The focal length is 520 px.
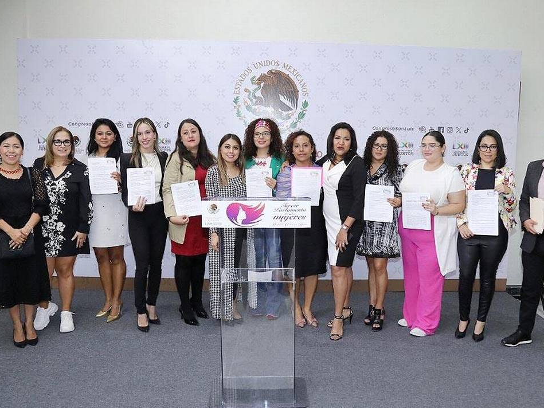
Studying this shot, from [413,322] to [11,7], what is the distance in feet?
17.0

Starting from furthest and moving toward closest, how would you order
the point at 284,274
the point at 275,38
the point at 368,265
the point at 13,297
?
1. the point at 275,38
2. the point at 368,265
3. the point at 13,297
4. the point at 284,274

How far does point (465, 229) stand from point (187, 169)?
228 centimetres

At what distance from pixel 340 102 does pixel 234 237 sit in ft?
8.24

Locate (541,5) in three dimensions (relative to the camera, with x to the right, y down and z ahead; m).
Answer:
(2.93, -2.16, 5.53)

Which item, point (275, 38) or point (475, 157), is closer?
point (475, 157)

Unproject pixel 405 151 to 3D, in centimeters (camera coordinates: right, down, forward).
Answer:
(138, -54, 529)

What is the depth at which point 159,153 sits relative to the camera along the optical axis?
171 inches

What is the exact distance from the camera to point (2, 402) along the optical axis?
10.4 ft

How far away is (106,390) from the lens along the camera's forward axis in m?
3.31

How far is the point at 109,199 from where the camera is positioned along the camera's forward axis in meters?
4.37

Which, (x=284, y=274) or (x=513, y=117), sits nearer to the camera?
(x=284, y=274)

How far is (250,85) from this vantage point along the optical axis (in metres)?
5.21

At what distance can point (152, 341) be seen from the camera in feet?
13.5

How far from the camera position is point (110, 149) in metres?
4.35

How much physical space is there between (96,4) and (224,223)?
378 cm

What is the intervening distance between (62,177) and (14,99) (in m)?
2.09

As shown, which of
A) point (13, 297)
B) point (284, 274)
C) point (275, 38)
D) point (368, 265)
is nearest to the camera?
point (284, 274)

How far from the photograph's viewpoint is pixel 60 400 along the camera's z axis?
3.18 meters

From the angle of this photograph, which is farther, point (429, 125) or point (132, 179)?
point (429, 125)

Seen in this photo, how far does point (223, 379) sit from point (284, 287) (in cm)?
67

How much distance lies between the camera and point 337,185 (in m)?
4.08

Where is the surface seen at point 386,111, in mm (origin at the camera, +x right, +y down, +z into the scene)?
(1169, -948, 5250)
